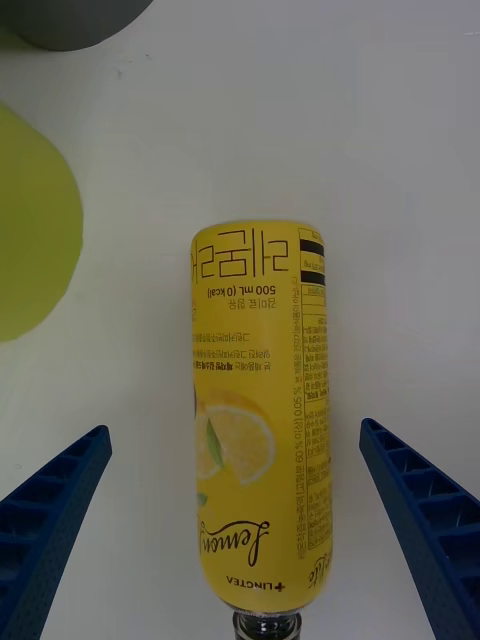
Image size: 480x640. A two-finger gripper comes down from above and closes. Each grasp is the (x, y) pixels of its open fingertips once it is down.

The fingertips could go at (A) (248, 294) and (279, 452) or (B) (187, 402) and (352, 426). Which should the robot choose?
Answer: B

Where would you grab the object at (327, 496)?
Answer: [[185, 405], [354, 410]]

